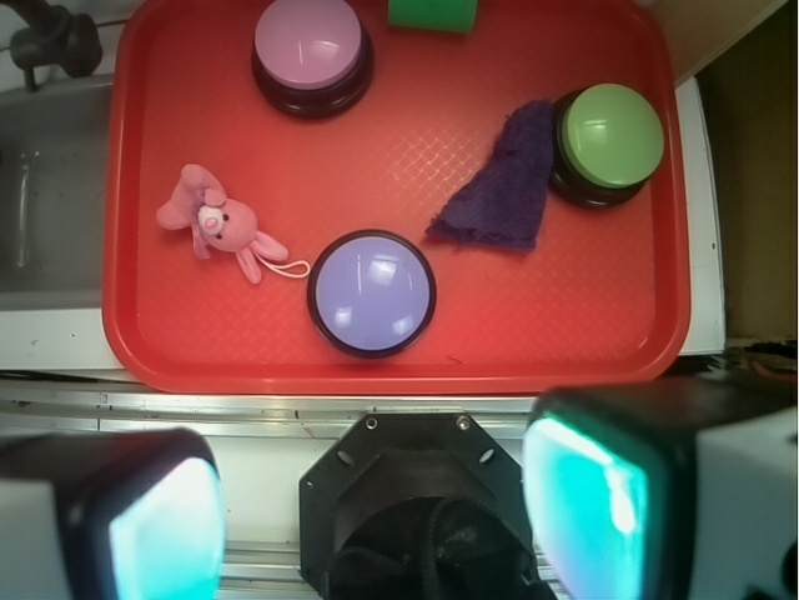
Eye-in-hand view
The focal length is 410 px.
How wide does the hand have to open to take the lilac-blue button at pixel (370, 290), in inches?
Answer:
3.2 in
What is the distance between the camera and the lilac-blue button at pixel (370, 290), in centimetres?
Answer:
25.5 cm
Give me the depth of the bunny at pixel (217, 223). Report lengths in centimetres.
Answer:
25.2 cm
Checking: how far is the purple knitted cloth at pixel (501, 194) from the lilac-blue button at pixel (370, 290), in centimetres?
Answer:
11.1 cm
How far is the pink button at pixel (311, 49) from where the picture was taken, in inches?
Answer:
10.3 in
